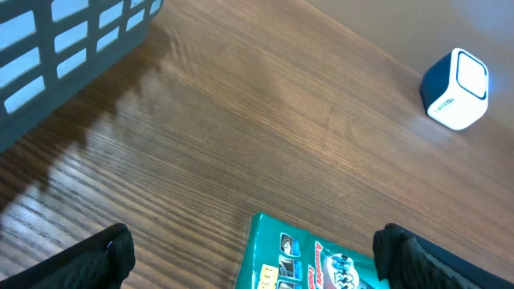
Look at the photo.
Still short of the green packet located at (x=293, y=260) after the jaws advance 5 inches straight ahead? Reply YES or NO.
NO
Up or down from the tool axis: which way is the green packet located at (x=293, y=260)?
down
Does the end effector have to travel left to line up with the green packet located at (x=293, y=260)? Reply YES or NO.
NO
